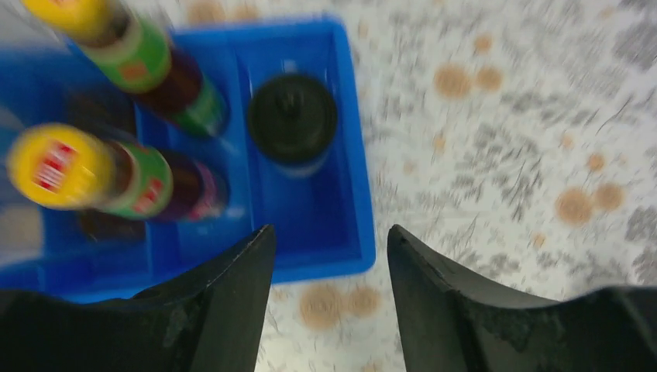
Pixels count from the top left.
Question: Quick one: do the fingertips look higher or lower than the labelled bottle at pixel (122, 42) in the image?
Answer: lower

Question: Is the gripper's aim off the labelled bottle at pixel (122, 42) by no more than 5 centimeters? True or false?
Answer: false

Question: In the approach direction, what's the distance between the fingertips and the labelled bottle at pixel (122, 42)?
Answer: 8.2 centimeters

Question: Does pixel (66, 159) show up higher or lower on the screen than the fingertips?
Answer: higher

